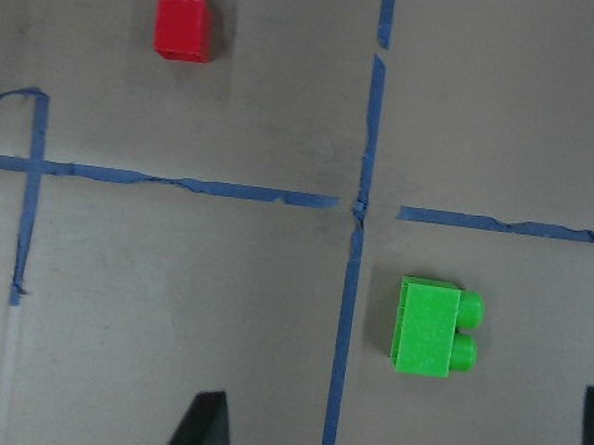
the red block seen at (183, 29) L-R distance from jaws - left 13 cm
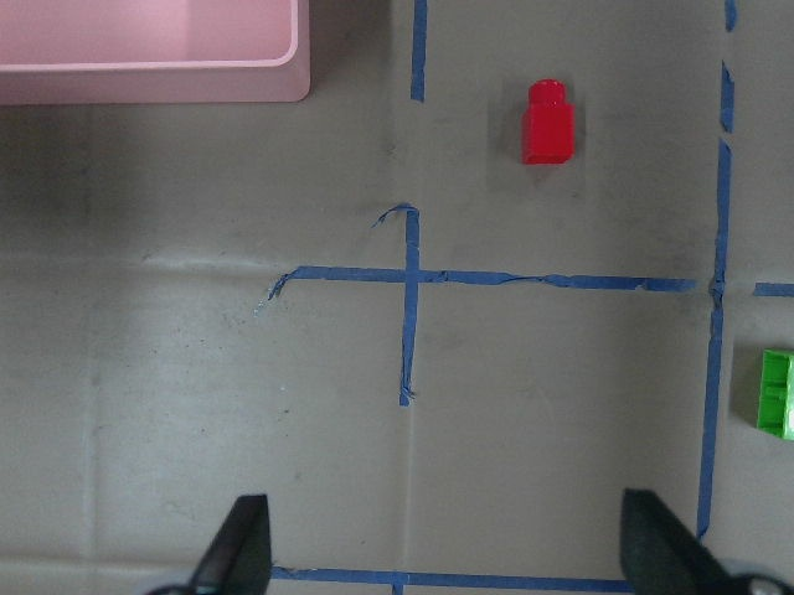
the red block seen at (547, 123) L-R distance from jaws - right 9 cm
